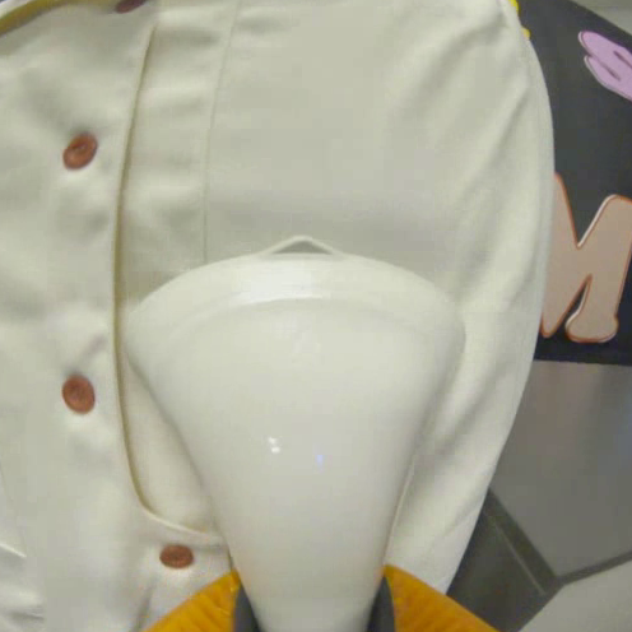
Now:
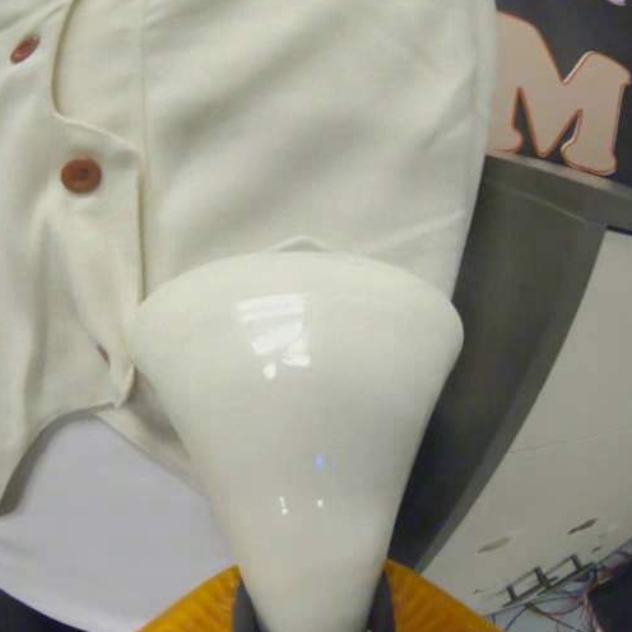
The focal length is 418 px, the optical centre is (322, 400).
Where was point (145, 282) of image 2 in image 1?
hidden
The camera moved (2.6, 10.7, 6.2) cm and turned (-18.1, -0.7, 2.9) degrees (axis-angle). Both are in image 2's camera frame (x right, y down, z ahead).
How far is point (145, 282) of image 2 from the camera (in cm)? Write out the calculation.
Same point in image 1: hidden, so can't triangulate
Depth by eye ≈ 16.4 cm
